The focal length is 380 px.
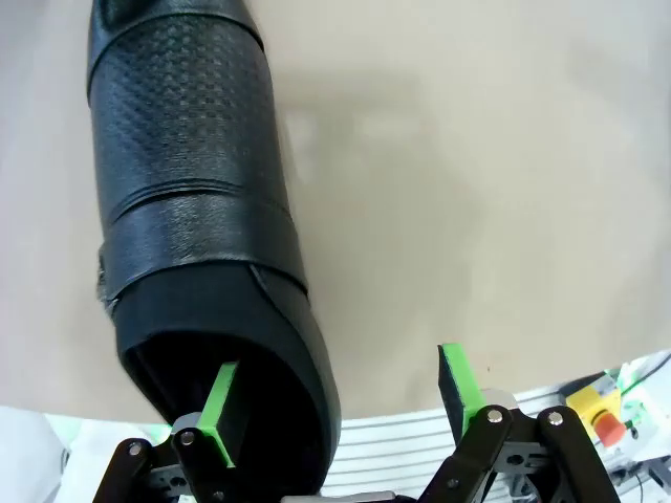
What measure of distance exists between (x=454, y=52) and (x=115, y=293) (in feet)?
0.59

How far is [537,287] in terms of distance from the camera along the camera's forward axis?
0.21 meters

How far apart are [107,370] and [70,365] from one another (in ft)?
0.11

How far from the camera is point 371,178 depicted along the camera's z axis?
18.6 cm

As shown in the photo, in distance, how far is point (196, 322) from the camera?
0.10 meters

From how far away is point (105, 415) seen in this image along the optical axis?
23.6 cm

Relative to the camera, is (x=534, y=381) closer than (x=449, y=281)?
No

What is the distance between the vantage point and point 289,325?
11.2 cm

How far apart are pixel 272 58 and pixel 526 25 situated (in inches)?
5.31

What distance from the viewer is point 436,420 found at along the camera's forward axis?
1.424 feet

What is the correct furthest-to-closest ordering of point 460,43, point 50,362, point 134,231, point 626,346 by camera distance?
1. point 626,346
2. point 50,362
3. point 460,43
4. point 134,231

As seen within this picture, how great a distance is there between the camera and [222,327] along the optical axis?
3.88 inches

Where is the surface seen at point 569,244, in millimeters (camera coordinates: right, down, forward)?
(144, -8, 206)

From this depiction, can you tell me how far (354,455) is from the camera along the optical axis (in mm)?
450

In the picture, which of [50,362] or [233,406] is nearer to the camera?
[233,406]

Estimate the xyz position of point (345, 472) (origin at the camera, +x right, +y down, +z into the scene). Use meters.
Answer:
(0.011, 0.293, 0.463)

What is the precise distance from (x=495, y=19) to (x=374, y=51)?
0.225 feet

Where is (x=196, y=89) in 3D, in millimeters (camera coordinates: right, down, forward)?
(-49, -58, 117)

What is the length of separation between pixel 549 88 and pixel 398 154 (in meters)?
0.10

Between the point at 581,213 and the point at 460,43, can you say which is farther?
the point at 581,213

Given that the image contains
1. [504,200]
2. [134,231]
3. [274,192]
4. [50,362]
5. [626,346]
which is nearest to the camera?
[134,231]

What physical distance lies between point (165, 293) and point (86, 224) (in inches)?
5.10

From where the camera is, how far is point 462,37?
16.1 cm
